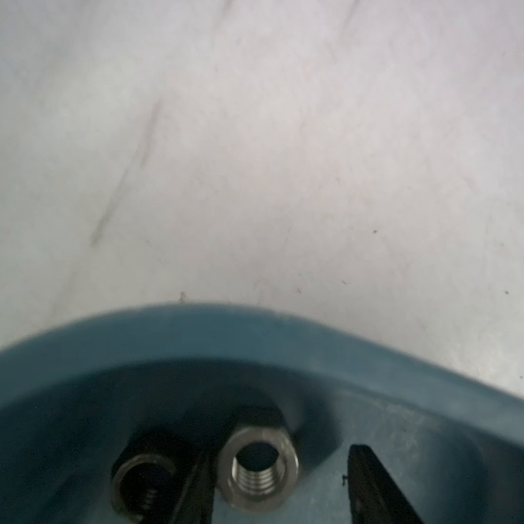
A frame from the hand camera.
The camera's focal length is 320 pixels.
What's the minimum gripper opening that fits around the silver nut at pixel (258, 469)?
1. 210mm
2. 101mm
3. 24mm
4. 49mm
3
